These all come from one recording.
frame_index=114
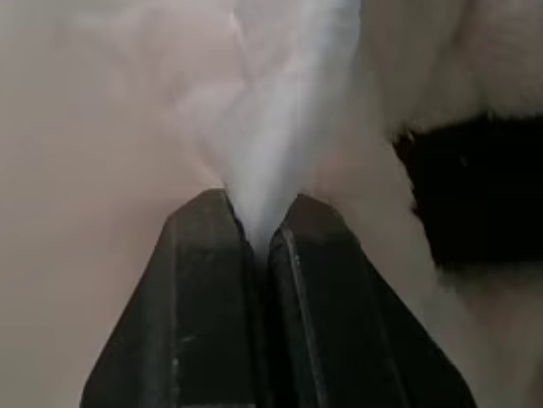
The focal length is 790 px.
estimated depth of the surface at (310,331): 66 millimetres
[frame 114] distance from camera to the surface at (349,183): 97 millimetres
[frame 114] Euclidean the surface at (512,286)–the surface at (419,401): 73 millimetres
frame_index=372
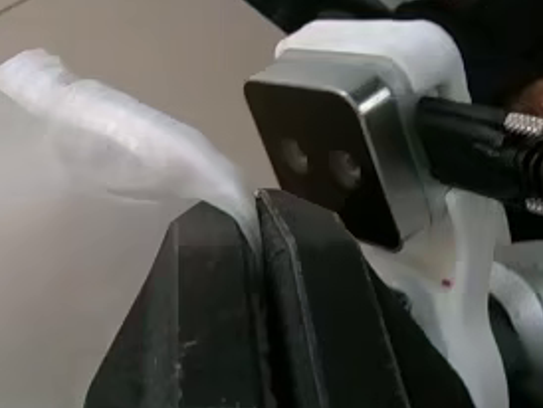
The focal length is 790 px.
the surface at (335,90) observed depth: 139 millimetres
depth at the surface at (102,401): 65 millimetres
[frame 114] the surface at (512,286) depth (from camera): 131 millimetres
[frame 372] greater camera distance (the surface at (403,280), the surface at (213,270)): the surface at (403,280)
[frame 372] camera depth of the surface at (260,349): 67 millimetres
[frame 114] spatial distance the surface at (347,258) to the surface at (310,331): 10 millimetres
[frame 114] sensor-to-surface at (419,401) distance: 63 millimetres
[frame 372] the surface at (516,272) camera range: 220 millimetres
